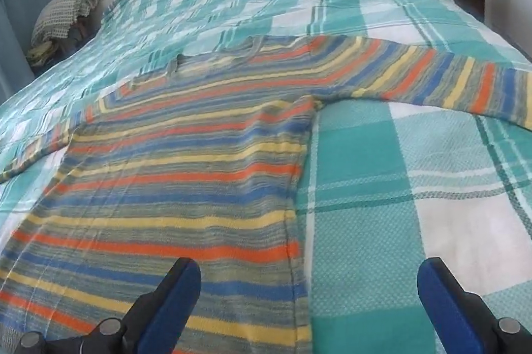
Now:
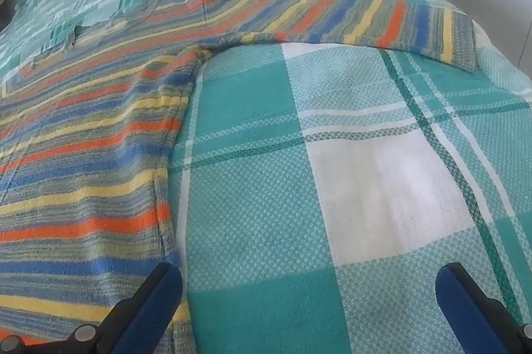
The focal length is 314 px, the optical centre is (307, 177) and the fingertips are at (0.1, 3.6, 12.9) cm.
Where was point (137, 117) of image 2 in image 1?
[261, 159]
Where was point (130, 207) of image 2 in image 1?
[260, 240]
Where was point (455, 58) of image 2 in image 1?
out of view
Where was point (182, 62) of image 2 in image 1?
[300, 111]
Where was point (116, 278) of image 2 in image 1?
[248, 300]
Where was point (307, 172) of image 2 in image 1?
[415, 225]
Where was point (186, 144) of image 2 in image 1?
[308, 189]
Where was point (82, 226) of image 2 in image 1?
[209, 251]
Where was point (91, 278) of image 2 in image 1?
[217, 297]
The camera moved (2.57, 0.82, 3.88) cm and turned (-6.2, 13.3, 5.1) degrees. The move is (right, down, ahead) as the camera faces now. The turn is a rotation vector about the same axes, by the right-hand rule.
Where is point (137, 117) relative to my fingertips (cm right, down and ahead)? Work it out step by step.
Same point in image 1: (261, 159)
Lens distortion: too large to triangulate
Depth by eye ≈ 20.8 cm
Right of the camera ≈ -12.8 cm
Down from the camera ≈ -4.5 cm
From the fingertips = (right, down, depth) - fingertips = (-12.8, -4.5, 20.8) - (0.1, 3.6, 12.9) = (-12.9, -8.1, 7.9) cm
Is that point where the fingertips would close? no
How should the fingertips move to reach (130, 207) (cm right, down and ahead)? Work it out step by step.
Same point in image 1: (260, 240)
Lens distortion: too large to triangulate
Depth by eye ≈ 16.3 cm
Right of the camera ≈ -10.4 cm
Down from the camera ≈ 1.8 cm
From the fingertips = (right, down, depth) - fingertips = (-10.4, 1.8, 16.3) - (0.1, 3.6, 12.9) = (-10.5, -1.8, 3.4) cm
Is that point where the fingertips would close? no
